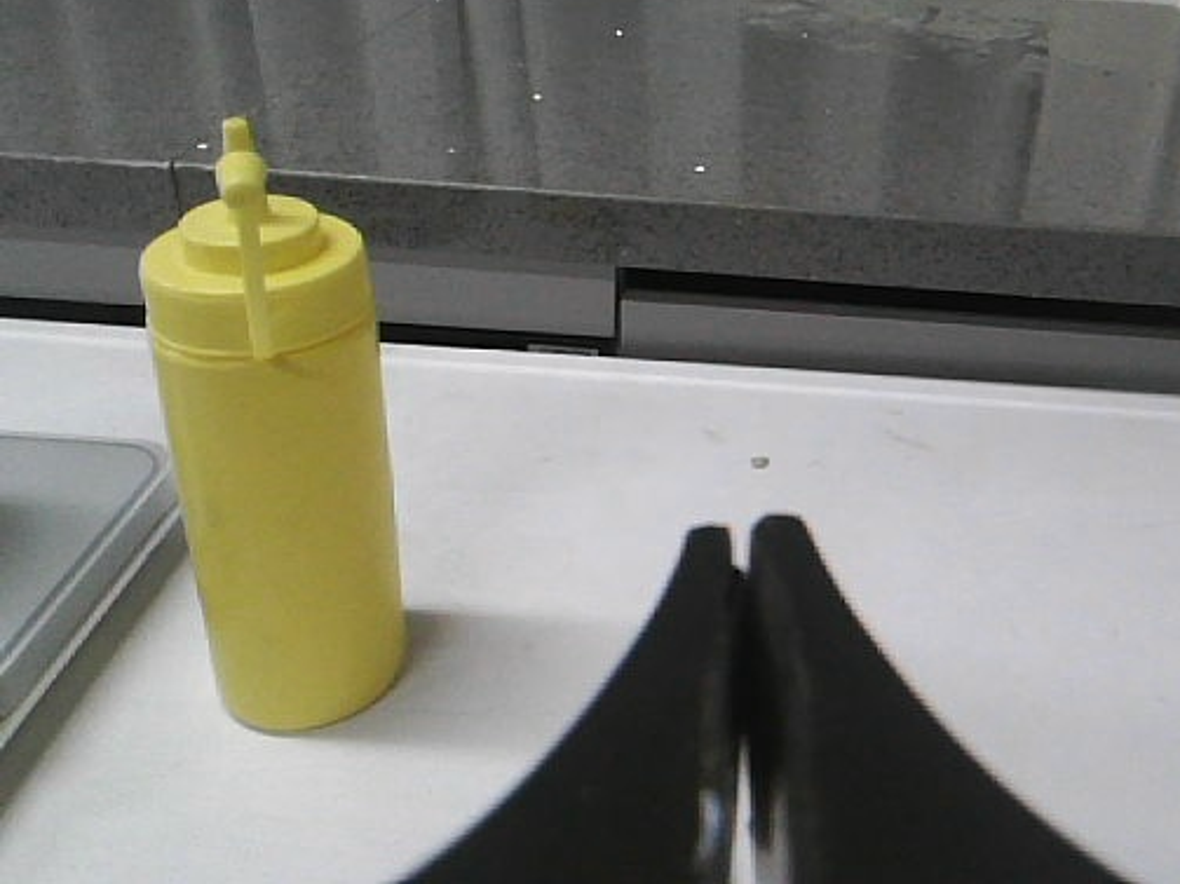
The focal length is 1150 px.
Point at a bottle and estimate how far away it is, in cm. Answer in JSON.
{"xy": [259, 280], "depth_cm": 31.4}
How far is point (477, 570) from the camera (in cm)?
46.3
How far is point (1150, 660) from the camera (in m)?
0.436
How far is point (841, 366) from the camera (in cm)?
63.3
